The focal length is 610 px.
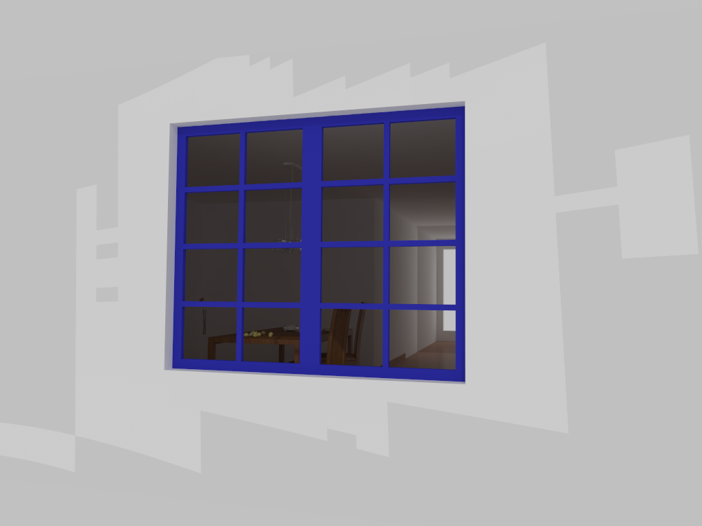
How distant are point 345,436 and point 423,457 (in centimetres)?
42

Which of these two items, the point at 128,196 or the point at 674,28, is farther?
the point at 128,196

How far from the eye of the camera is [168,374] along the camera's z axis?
347 centimetres

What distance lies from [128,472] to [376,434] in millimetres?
1501

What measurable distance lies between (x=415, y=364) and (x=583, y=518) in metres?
7.04

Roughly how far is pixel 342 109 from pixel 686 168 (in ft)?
5.59

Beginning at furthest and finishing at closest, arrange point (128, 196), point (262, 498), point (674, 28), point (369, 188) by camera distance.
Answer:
point (369, 188) → point (128, 196) → point (262, 498) → point (674, 28)

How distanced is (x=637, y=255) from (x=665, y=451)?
0.90m

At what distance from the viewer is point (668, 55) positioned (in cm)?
285

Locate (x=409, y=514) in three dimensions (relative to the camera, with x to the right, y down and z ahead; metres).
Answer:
(0.30, 1.27, 3.07)

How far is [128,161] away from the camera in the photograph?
3.61 metres

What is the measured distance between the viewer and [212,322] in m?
9.15

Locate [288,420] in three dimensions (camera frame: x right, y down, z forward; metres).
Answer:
(-0.34, 0.85, 3.26)

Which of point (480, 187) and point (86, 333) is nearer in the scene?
point (480, 187)

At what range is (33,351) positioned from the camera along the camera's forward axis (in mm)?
3723

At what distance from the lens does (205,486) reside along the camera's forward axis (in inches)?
133

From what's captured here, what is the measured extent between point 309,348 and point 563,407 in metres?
1.33

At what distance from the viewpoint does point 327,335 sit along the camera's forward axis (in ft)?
20.3

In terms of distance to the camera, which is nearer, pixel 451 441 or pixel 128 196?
pixel 451 441

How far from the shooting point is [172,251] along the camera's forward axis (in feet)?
11.7

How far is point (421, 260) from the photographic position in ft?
41.6

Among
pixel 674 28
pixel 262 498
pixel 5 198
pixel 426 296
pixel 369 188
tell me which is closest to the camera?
pixel 674 28

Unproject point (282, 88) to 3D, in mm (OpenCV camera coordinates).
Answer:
(-382, -970, 3367)
